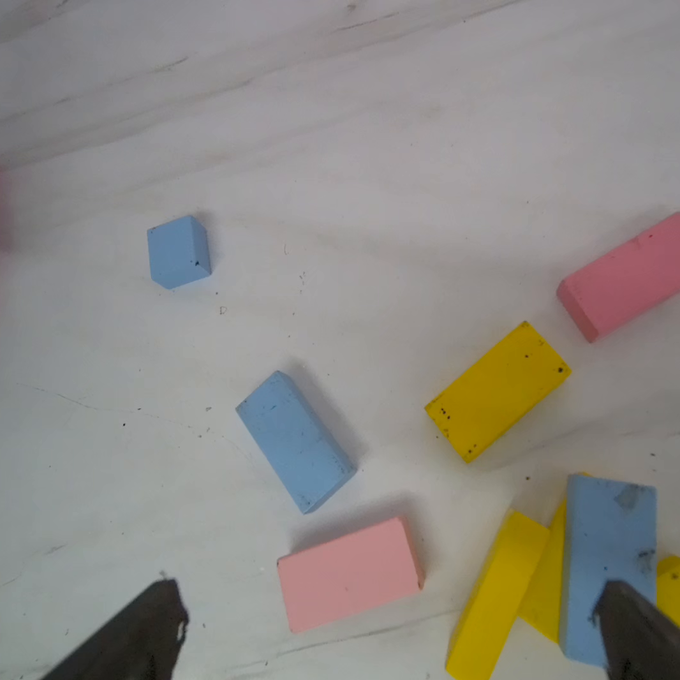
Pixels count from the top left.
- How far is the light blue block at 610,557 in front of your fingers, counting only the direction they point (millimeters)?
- 49 millimeters
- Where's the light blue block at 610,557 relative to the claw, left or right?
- Right
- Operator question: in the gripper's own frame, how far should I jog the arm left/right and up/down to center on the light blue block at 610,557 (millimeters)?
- 81 millimeters to the right; 39 millimeters down
